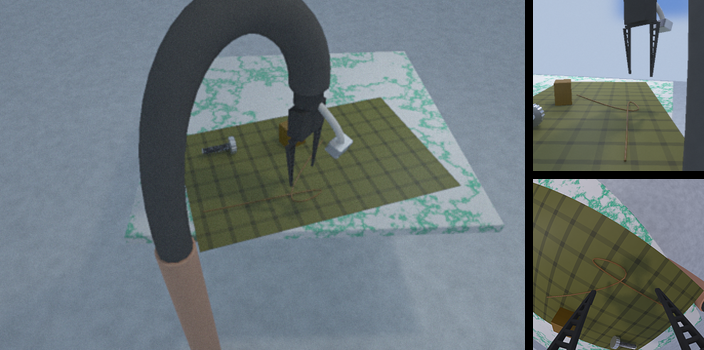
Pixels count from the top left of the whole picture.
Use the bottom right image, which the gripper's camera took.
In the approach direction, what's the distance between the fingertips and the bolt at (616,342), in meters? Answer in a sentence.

Projected onto the approach axis, the distance from the fingertips to the bolt at (616,342) comes to 0.056 m.

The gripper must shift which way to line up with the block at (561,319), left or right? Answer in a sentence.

The lateral correction needed for the block at (561,319) is to the left.

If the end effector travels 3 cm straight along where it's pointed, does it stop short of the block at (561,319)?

yes

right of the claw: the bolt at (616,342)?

no

